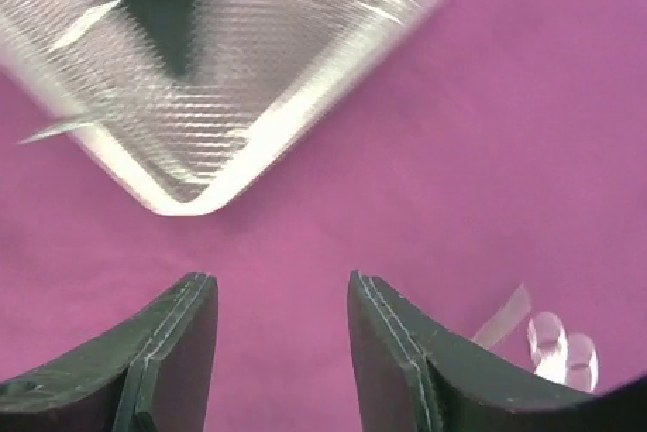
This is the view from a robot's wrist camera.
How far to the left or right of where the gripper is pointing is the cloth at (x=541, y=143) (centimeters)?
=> 19.1 cm to the right.
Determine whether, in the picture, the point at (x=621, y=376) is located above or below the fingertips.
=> Below.
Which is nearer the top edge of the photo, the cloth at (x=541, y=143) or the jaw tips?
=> The cloth at (x=541, y=143).
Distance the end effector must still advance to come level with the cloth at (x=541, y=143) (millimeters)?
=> Roughly 214 mm.
